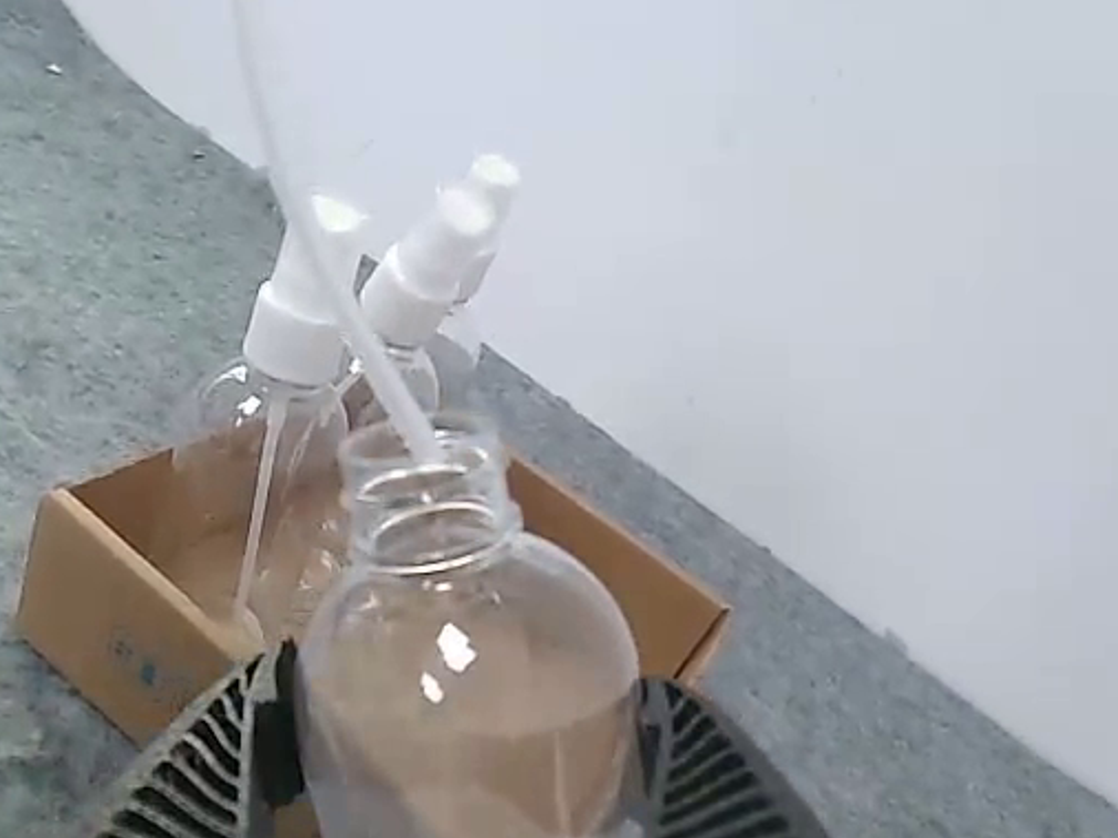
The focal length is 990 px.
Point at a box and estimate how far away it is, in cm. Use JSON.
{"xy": [104, 617], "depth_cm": 25.2}
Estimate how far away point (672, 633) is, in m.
0.345
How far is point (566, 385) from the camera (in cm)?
52.0
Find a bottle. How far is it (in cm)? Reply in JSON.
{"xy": [467, 660], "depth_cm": 11.4}
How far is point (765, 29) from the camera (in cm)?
42.0
